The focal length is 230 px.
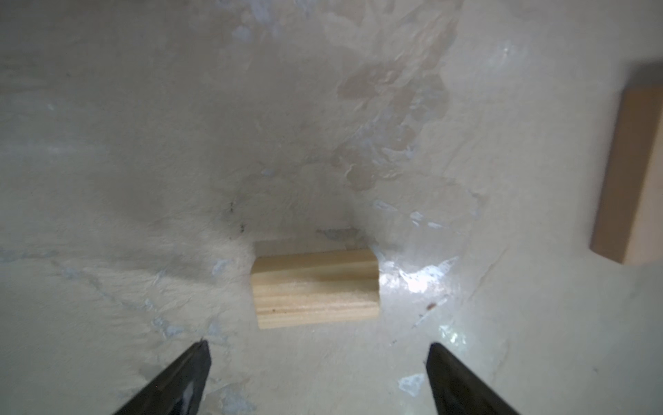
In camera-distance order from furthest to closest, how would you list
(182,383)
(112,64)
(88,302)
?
(88,302), (112,64), (182,383)

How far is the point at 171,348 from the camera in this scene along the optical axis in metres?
0.131

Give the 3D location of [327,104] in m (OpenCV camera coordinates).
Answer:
(0.004, -0.039, 0.101)

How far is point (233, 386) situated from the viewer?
140 mm

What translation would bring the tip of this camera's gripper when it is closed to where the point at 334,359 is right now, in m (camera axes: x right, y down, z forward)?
(0.010, 0.037, 0.043)

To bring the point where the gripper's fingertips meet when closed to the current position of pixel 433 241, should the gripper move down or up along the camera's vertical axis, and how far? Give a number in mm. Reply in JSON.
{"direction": "up", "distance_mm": 31}

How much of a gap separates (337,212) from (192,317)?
9.5 cm

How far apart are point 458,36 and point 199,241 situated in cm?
14.4

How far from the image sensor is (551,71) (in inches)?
3.96

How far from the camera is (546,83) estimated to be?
4.00 inches

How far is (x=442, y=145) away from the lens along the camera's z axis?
10.7 centimetres

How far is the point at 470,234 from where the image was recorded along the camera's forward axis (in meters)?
0.119

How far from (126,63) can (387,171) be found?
11.8cm

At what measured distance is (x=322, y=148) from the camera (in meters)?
0.106

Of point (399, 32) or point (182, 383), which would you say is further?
point (399, 32)

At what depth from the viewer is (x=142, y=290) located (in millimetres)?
121

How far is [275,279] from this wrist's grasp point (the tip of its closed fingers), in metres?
0.029

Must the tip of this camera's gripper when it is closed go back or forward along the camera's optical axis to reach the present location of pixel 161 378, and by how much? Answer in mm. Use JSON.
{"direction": "back", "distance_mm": 23}

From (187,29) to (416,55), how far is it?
0.093 m

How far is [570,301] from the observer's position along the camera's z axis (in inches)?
5.17

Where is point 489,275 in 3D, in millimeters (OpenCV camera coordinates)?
(93, 38, 125)

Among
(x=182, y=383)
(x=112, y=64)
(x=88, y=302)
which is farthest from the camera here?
(x=88, y=302)

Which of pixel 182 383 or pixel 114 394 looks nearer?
pixel 182 383

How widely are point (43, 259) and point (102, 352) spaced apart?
2.23 inches

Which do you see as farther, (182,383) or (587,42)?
(587,42)

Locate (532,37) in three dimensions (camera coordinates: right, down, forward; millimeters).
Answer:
(90, -64, 97)

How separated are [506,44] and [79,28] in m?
0.174
